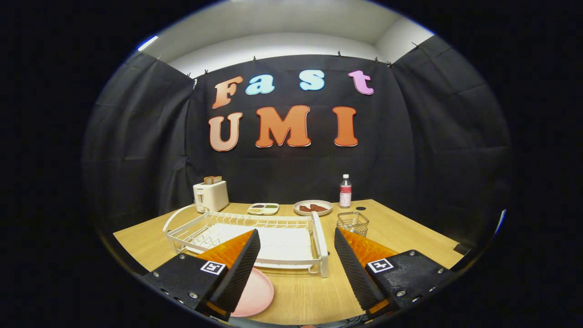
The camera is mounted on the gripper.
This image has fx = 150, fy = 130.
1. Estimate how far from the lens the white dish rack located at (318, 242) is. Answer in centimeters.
approx. 24.4 centimeters
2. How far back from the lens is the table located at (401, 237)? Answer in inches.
approx. 12.7 inches
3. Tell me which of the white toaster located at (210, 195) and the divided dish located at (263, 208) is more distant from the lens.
the divided dish
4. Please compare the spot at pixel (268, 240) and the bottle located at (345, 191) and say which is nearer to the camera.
the spot at pixel (268, 240)
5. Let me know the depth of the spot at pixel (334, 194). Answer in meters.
approx. 0.883 meters
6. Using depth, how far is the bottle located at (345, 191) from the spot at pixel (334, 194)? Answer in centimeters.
approx. 19.4 centimeters
